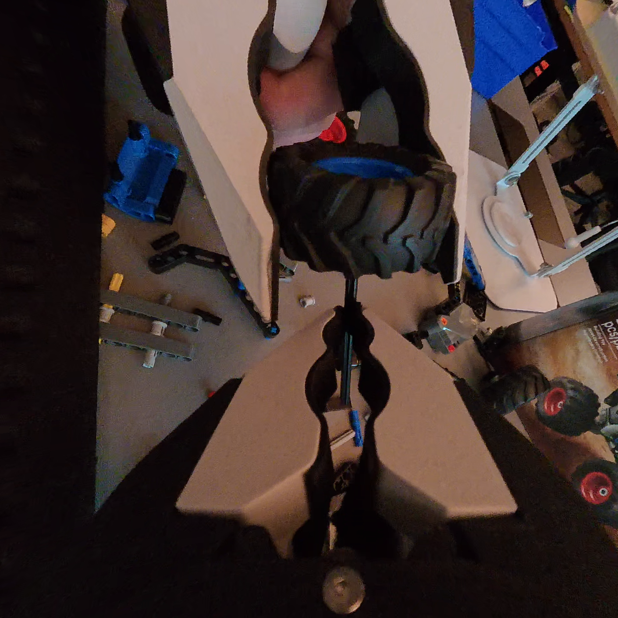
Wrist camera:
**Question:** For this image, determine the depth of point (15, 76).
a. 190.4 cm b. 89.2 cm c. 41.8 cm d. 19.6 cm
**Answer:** d

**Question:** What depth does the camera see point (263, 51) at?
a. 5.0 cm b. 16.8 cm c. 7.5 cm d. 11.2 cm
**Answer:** d

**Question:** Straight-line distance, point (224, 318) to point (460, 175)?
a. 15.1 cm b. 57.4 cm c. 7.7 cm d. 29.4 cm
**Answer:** a

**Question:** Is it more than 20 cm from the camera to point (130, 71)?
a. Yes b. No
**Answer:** a

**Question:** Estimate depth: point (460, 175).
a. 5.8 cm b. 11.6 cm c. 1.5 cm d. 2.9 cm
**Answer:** b

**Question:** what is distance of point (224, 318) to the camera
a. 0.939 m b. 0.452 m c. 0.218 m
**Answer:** c

